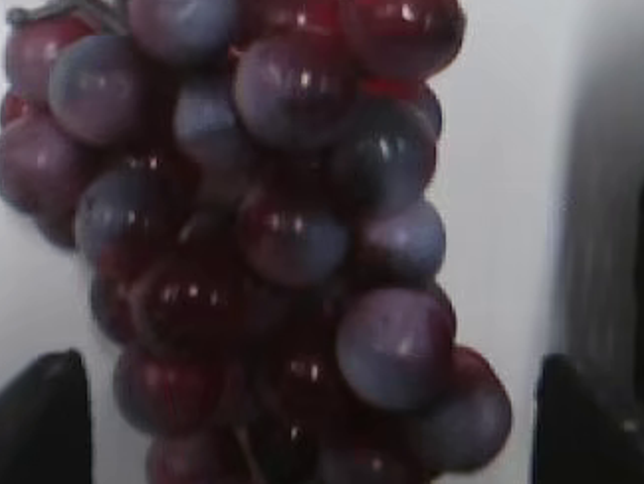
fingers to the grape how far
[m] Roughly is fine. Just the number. 0.04
